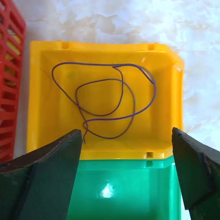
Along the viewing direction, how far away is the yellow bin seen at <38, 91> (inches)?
I'd say 7.2 inches.
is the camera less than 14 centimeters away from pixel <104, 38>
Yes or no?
no
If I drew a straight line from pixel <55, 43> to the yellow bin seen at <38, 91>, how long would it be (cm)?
The distance is about 5.2 centimeters.
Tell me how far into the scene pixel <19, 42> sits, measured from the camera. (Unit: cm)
I'd estimate 23.6 centimeters.
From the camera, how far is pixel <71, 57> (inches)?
Pixel <71, 57> sits about 8.0 inches away.
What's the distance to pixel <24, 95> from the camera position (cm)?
Looks like 25.8 centimeters.
